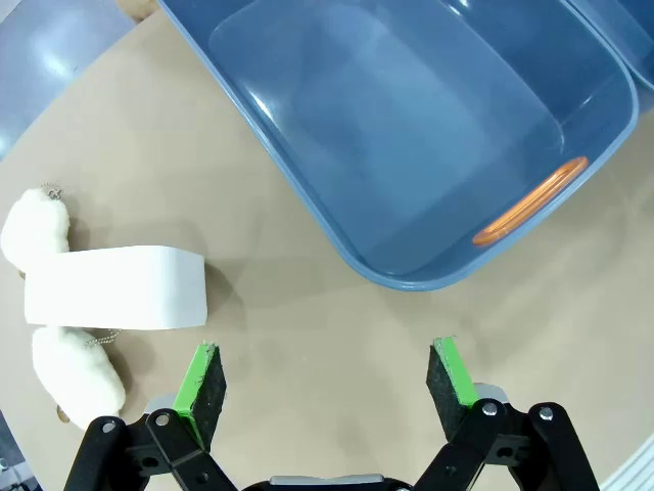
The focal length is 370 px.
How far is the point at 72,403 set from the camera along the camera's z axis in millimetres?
218

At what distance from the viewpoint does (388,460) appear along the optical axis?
0.752ft

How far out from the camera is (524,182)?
0.778ft

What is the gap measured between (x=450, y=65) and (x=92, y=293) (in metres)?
0.30

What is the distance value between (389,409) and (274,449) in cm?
8.8

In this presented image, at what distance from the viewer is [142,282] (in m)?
0.19

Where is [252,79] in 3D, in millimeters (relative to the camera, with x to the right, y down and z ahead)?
(-58, -135, 266)

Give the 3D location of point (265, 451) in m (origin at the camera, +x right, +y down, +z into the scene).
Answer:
(-0.044, 0.145, 0.239)

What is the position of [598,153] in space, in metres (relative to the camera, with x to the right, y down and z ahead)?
(0.141, -0.050, 0.151)

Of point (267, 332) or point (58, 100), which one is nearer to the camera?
point (267, 332)

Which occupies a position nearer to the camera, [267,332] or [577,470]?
[577,470]

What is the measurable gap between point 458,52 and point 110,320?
0.31 metres

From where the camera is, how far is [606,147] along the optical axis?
0.483 ft

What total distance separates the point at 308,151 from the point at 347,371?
15.4 centimetres

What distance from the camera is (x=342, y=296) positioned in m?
0.25

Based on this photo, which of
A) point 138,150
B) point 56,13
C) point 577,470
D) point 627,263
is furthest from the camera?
point 56,13

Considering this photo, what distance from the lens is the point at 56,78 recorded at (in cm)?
142.9

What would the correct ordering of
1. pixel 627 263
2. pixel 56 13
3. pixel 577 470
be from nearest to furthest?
pixel 577 470, pixel 627 263, pixel 56 13

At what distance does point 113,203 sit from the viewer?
27.3 centimetres

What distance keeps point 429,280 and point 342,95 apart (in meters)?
0.17

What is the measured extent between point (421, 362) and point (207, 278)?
0.16m

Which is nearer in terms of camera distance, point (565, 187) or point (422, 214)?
point (565, 187)

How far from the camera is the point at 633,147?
0.23 metres
